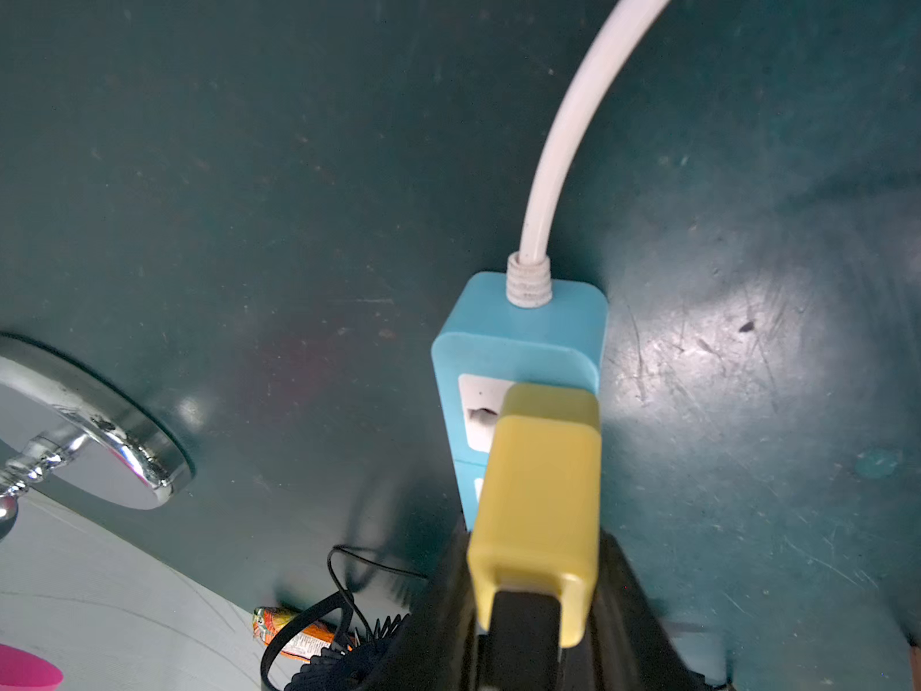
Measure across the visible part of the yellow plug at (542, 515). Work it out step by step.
True span ~ 4.2 cm
Edges: (526, 590), (571, 389)
Span in the image = sqrt((571 - 526)**2 + (590 - 389)**2) = 206 px
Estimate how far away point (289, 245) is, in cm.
14.4
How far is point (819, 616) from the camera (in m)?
0.194
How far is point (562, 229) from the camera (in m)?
0.114
